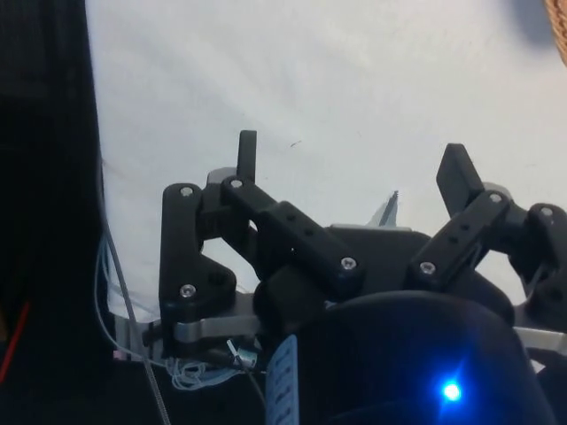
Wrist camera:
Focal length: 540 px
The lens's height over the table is 52.8 cm.
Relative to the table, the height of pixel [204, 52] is 0.0 cm.
